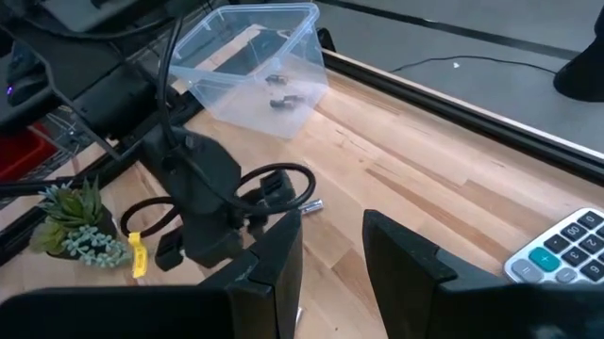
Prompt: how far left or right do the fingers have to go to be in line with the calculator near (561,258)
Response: My estimate is 0.236 meters right.

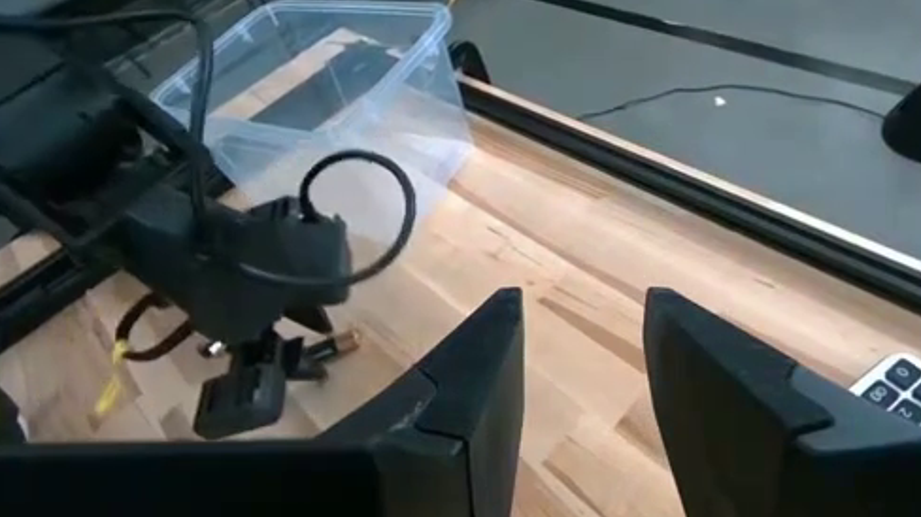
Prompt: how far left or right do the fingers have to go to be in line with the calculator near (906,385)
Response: My estimate is 0.209 meters right.

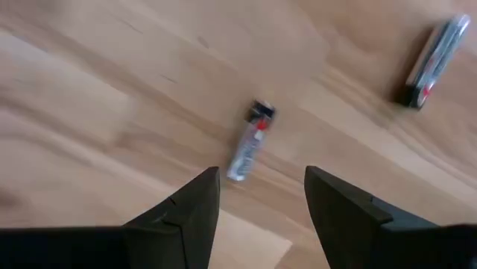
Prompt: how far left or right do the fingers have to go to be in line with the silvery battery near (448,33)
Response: My estimate is 0.105 meters right.

